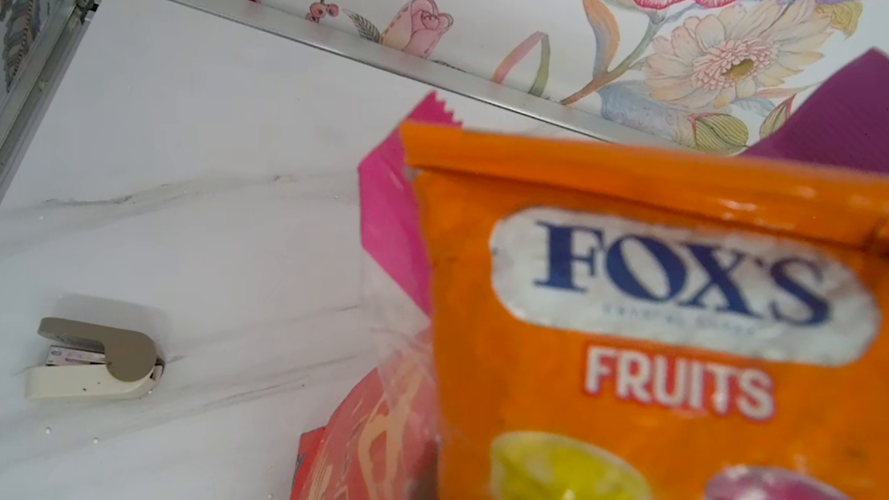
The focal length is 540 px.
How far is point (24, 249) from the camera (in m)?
0.330
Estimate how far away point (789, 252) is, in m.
0.067
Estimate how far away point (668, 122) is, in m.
0.523
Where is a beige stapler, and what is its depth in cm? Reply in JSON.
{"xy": [104, 362], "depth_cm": 29.7}
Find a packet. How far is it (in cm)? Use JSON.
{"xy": [720, 338], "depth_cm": 6.2}
